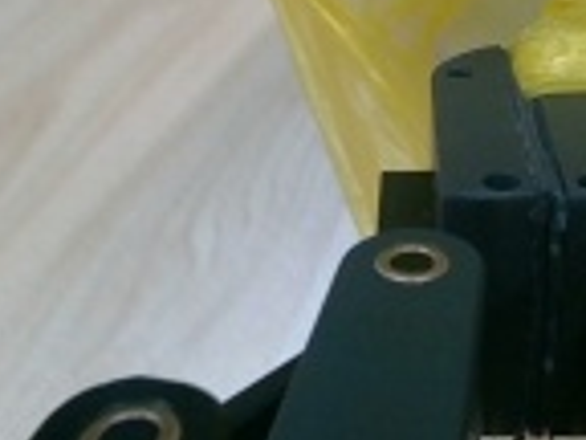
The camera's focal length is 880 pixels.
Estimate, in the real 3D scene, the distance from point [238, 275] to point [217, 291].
0.006m
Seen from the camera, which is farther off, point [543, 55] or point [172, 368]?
point [172, 368]
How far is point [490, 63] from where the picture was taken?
0.121m
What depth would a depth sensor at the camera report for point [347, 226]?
0.227m
